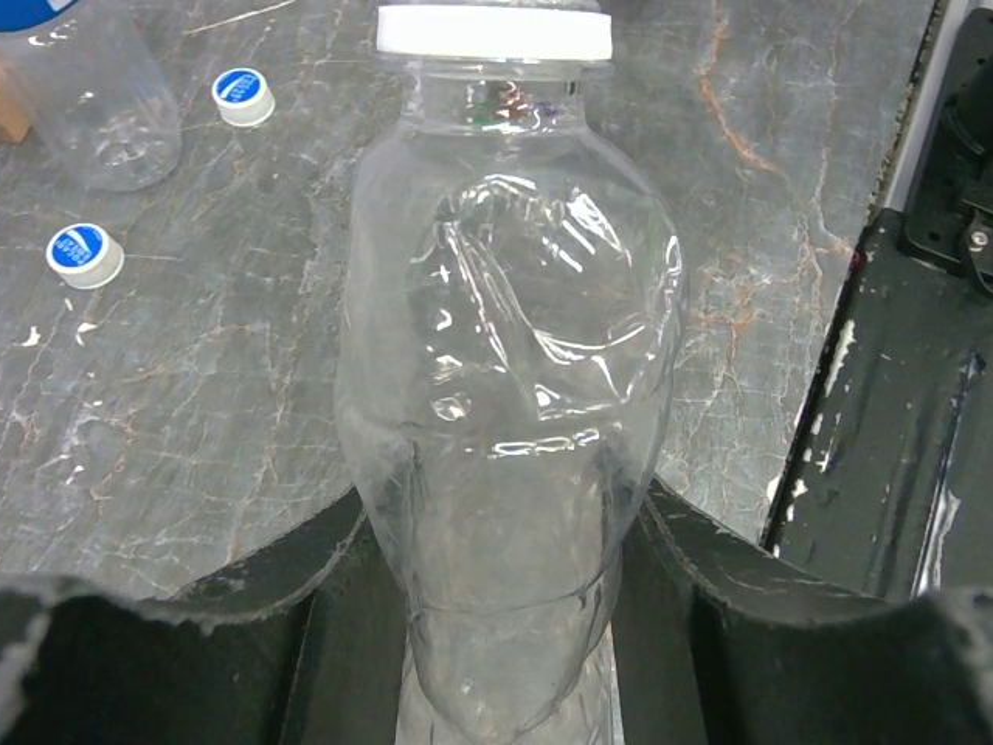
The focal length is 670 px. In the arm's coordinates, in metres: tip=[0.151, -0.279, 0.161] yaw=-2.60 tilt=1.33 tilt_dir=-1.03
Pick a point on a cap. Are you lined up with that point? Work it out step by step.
Cap: pixel (84, 255)
Spot straight below the gripper: (513, 458)
Gap right in the picture ≈ -0.209 m
Gap up in the picture ≈ 0.146 m
Picture right, in the arm's axes = (cos(yaw), sin(yaw)) = (cos(-2.60), sin(-2.60)) = (-0.857, -0.516)
Picture up, in the arm's axes = (-sin(yaw), cos(yaw)) = (0.516, -0.857)
Move = gap right × picture right + gap up × picture up = -0.209 × (-0.857, -0.516) + 0.146 × (0.516, -0.857) = (0.254, -0.017) m
Goal = tip + move = (0.151, -0.279) + (0.254, -0.017) = (0.405, -0.296) m
Distance to move = √(0.254² + (-0.017)²) = 0.255 m
Lined up (within 0.02 m)? 0.255 ≥ 0.02, so no
